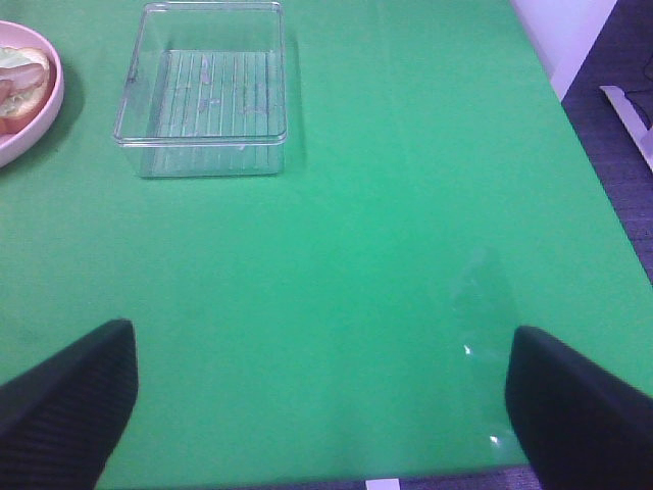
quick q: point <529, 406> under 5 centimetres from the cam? no
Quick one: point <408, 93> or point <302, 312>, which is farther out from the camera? point <408, 93>
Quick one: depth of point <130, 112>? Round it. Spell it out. forty-four centimetres
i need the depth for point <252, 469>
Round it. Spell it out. thirty centimetres
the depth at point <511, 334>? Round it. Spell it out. thirty-six centimetres
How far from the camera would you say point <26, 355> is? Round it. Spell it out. thirty-three centimetres
